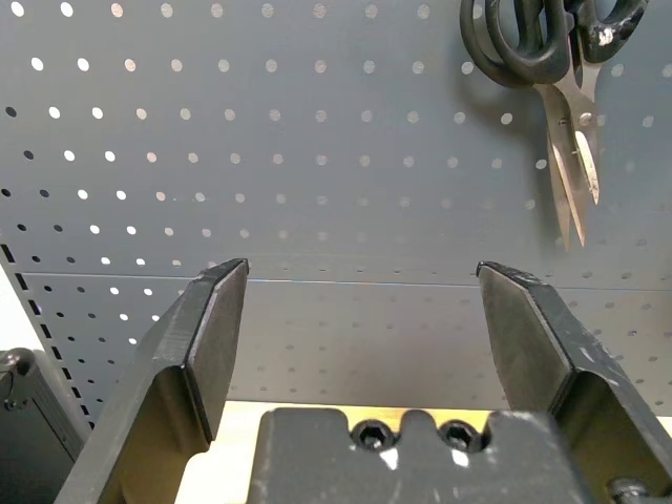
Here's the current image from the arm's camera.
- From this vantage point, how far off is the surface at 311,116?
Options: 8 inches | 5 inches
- 8 inches
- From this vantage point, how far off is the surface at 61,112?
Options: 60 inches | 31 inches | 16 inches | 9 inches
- 9 inches
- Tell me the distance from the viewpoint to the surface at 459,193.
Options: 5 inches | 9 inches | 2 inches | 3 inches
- 9 inches
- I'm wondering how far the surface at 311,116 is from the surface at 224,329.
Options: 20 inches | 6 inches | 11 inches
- 6 inches
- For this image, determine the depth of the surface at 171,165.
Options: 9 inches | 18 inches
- 9 inches
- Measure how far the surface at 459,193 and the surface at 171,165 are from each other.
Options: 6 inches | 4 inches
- 6 inches
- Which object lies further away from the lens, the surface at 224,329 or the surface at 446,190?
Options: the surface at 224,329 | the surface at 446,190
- the surface at 446,190
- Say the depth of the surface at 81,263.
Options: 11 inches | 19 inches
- 11 inches
